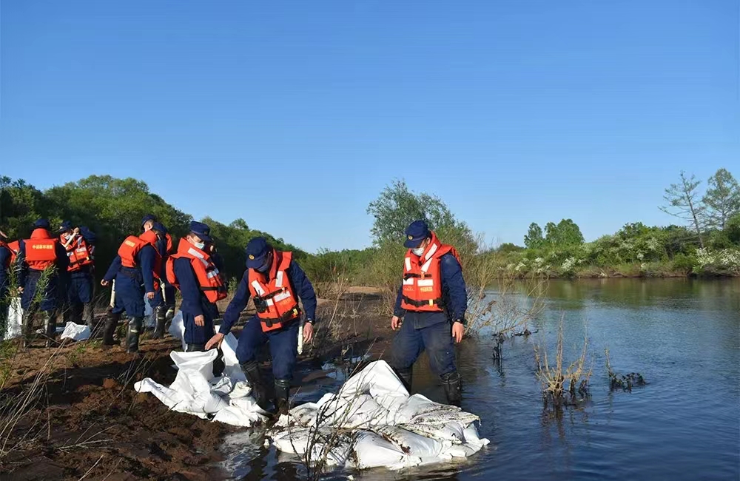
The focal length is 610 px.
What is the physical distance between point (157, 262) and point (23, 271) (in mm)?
2103

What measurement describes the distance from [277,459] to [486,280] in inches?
323

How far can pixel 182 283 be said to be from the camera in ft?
23.0

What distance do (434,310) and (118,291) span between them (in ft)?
15.1

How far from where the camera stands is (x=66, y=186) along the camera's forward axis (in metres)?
34.2

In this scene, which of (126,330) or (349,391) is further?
(126,330)

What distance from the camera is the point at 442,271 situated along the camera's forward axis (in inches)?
252

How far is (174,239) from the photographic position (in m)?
26.7

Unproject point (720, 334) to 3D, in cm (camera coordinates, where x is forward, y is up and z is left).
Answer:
(1207, -186, -696)

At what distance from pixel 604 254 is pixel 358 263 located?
25.3m

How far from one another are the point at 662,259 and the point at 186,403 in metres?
35.3

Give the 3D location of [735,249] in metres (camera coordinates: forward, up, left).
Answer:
(32.50, -0.46, -19.59)

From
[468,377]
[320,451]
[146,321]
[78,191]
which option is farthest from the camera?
[78,191]

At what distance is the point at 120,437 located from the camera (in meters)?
5.07

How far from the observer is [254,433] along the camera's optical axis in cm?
580

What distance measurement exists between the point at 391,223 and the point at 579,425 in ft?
46.3

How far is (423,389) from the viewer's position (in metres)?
7.76

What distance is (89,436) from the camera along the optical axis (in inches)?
196

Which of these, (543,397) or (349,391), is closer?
(349,391)

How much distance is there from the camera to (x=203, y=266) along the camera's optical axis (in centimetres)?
720

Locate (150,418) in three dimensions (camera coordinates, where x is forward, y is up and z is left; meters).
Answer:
(5.67, -1.66, 2.05)

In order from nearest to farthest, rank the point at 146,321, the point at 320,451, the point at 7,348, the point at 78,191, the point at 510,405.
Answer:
the point at 320,451
the point at 7,348
the point at 510,405
the point at 146,321
the point at 78,191
